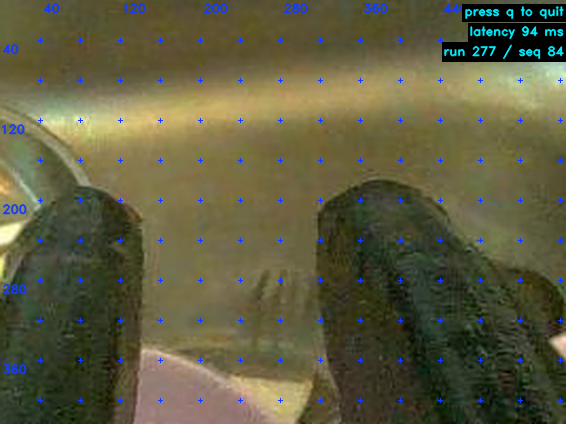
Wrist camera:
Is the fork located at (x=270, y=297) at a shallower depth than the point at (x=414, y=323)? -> nope
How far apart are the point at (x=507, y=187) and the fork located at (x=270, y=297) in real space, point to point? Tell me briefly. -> They're about 11.1 cm apart.
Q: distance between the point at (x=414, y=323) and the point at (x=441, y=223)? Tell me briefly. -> Best guess: 1.7 cm.
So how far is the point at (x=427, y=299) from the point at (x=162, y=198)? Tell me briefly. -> Around 25.6 cm, point to point.
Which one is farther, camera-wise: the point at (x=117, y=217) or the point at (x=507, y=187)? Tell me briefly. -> I think the point at (x=507, y=187).
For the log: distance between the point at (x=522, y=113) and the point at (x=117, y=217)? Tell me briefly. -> I'd say 29.2 cm.
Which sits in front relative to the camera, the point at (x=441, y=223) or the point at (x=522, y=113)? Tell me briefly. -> Closer: the point at (x=441, y=223)
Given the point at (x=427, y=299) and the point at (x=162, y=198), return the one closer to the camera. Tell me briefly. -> It's the point at (x=427, y=299).
